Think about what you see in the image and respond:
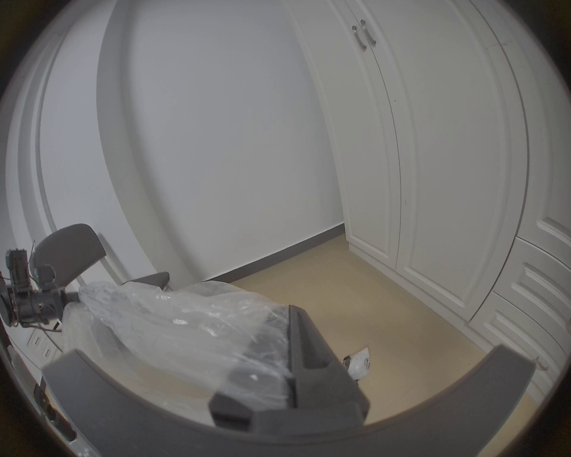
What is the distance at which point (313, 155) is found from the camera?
925 millimetres

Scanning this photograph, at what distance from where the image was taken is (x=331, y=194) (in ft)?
3.492

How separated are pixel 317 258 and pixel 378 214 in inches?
21.10

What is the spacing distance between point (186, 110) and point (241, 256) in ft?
3.142

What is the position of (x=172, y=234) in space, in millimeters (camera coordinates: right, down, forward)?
(-693, 33, 814)

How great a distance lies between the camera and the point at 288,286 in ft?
2.885

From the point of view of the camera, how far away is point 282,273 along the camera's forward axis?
0.998 m

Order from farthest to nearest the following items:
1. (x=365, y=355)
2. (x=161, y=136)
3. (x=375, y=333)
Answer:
(x=161, y=136)
(x=375, y=333)
(x=365, y=355)

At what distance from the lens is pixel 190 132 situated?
0.670 m

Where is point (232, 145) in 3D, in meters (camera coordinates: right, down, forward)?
(-0.297, -0.471, 0.766)

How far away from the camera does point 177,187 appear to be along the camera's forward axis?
74.4 cm

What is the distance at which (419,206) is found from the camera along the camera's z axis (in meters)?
0.415

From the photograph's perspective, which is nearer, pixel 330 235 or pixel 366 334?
pixel 366 334

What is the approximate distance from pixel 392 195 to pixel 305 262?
0.694 metres

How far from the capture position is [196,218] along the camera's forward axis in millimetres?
836

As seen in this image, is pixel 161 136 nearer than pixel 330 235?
Yes

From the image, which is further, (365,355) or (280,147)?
(280,147)

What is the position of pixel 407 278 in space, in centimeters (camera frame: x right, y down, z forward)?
(54.6, 21.8, 55.6)

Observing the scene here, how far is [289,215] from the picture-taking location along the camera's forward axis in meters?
1.017

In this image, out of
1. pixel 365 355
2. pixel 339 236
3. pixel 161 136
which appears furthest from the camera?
pixel 339 236

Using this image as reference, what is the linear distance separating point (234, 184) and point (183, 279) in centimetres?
64.8

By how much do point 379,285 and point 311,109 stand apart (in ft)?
3.605

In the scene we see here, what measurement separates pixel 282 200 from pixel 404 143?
2.381 feet
